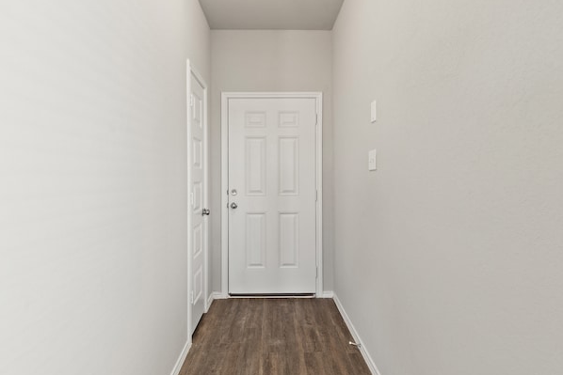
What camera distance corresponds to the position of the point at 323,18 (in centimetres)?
312

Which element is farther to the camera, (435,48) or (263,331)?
(263,331)

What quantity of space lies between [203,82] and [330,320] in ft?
7.37

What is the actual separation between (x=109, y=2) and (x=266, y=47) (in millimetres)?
2304

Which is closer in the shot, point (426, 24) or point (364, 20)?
point (426, 24)

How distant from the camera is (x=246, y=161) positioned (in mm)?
3354

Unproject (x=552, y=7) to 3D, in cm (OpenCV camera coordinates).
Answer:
(58, -39, 74)

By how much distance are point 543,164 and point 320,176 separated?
102 inches

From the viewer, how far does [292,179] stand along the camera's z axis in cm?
337

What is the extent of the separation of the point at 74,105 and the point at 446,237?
1.25 meters

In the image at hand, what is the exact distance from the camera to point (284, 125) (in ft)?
11.0

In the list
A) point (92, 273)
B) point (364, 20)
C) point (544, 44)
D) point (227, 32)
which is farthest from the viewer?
point (227, 32)

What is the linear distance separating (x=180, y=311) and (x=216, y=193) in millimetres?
1391

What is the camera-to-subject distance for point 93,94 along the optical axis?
3.59ft

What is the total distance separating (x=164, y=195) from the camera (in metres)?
1.85

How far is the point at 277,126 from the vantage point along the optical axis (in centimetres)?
337

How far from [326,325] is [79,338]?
2.03 metres

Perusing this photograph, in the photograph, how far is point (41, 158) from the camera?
84 centimetres

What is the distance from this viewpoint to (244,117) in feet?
11.0

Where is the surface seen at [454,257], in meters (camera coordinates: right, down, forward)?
(0.57, 0.23, 1.13)

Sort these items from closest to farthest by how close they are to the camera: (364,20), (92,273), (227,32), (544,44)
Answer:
(544,44), (92,273), (364,20), (227,32)

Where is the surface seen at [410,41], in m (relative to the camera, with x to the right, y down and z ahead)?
(0.56, -0.63, 1.50)

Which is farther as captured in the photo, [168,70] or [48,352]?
[168,70]
